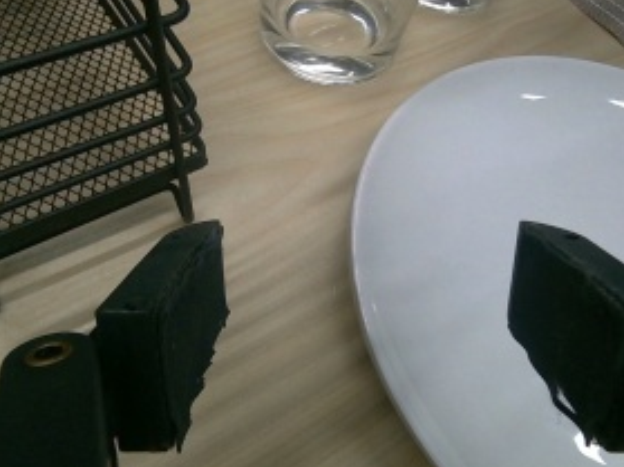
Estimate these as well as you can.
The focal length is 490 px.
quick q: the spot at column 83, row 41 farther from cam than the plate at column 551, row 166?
no
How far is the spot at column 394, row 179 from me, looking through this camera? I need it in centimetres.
Relative to the camera, the spot at column 394, row 179 sits at a depth of 16.7 centimetres.
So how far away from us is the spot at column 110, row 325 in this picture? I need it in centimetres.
The z-distance from the camera to the spot at column 110, row 325 is 6.6 centimetres.
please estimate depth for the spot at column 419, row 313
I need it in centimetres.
The camera is separated from the spot at column 419, row 313 by 14.8 centimetres.
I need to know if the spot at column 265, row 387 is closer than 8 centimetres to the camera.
no
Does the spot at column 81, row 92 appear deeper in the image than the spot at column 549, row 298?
yes
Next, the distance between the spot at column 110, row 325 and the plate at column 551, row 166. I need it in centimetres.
Measured in 3D, the distance from the spot at column 110, row 325 to the plate at column 551, row 166 is 18.5 centimetres.
